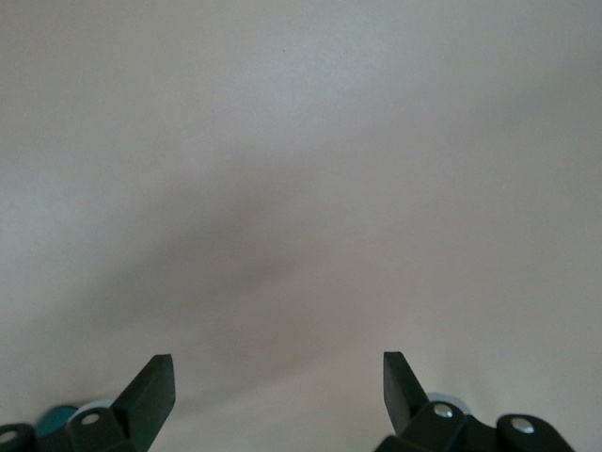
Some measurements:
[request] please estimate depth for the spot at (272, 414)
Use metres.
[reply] about 0.552 metres
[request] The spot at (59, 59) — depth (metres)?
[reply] about 0.399 metres
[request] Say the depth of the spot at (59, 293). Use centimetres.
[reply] about 47.3 centimetres
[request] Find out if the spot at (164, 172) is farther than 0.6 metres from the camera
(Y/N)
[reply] N
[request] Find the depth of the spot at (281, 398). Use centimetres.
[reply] about 54.5 centimetres
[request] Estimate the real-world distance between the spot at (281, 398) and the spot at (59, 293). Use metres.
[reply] about 0.342 metres
